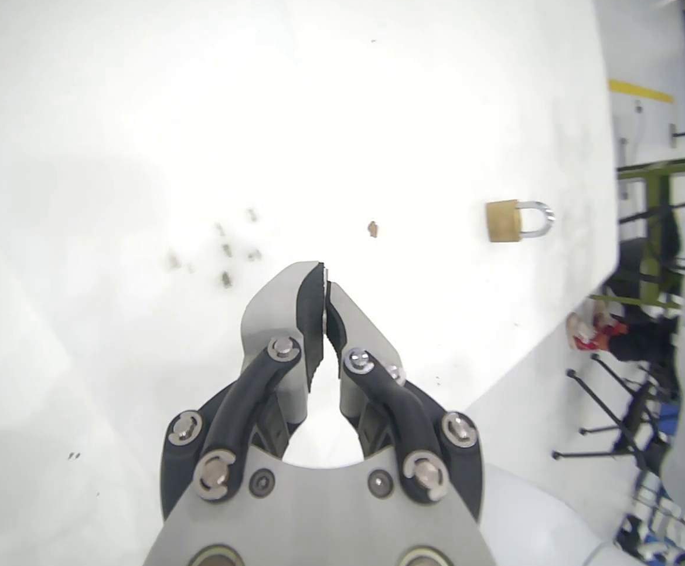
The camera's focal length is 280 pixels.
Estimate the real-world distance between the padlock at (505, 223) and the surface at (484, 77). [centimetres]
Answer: 15.7 centimetres
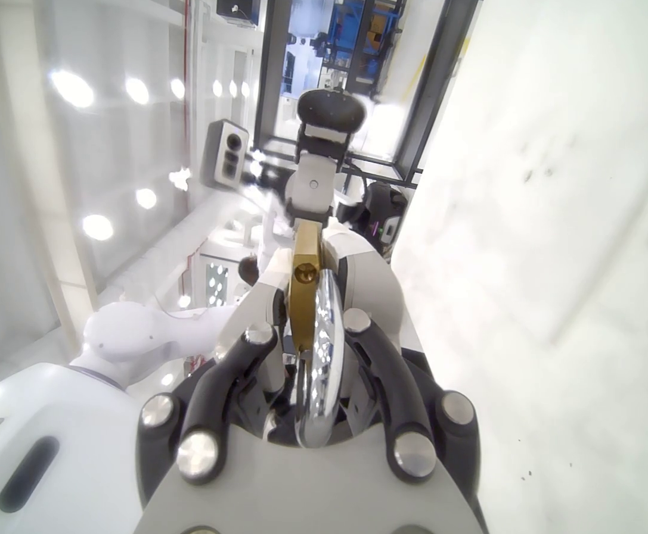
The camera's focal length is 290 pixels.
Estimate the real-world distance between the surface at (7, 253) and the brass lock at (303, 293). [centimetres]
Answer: 416.8 centimetres
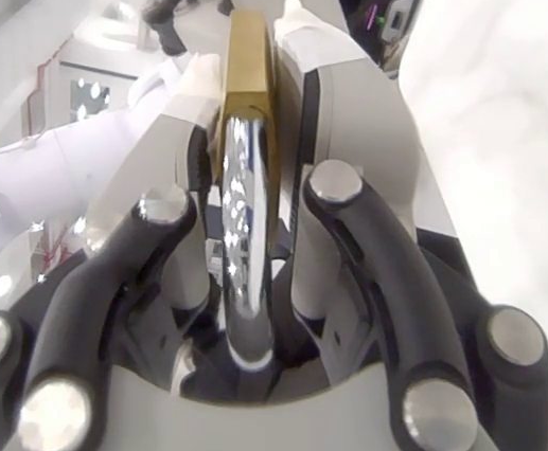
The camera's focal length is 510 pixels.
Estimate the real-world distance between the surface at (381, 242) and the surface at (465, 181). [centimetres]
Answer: 36.3 centimetres
